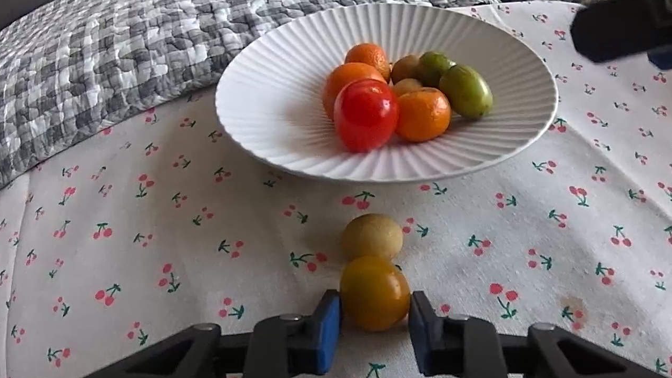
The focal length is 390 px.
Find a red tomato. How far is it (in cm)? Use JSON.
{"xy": [364, 106], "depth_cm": 19.4}
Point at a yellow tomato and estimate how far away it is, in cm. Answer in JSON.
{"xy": [373, 287], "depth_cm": 14.2}
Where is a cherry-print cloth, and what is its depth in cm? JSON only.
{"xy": [645, 227], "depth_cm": 19.4}
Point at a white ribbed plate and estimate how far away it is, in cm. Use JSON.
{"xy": [270, 87], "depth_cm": 25.1}
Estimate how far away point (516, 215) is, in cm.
20.5
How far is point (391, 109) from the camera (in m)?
0.198
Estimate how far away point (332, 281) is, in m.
0.180
